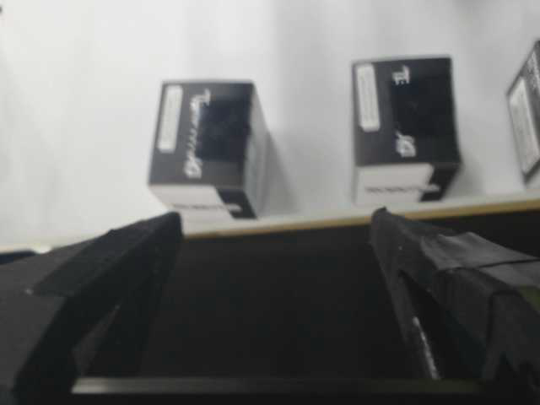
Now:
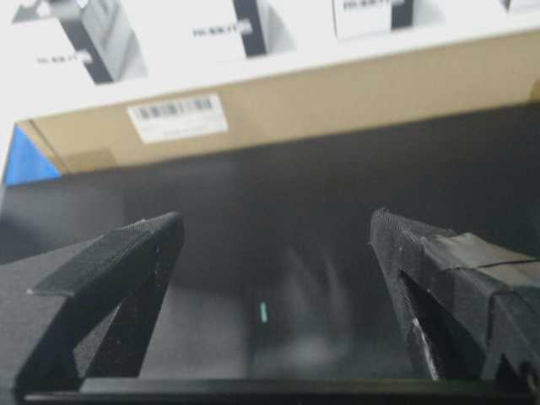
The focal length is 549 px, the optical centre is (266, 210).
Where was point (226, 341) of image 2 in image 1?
out of view
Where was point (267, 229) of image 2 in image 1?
[394, 337]
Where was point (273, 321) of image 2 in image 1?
out of view
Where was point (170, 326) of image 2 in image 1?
out of view
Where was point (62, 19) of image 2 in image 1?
[220, 189]
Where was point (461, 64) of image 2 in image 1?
out of view
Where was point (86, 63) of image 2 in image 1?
[231, 211]
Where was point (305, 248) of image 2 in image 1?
hidden
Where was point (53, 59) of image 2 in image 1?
[194, 207]
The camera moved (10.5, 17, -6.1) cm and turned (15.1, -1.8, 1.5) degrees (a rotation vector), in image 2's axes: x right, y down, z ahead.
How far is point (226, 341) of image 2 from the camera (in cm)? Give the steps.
Same point in image 1: out of view, so can't triangulate
Depth by eye ≈ 36.0 cm
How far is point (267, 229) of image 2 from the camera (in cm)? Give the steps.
Same point in image 1: (394, 337)
Lens distortion: small
Without the rotation = (394, 337) rotated by (-15.1, 1.8, -1.5) degrees = (433, 501)
Disparity in y = 501 − 229 = 272 px
Pixels from centre = 501 − 210 = 291 px
Depth = (focal length × move down − pixels from centre × move ahead) ÷ disparity = (549 × 17 − 291 × (-6.1)) ÷ 272 = (9333 − (-1775.1)) ÷ 272 = 11108.1 ÷ 272 = 40.8 cm
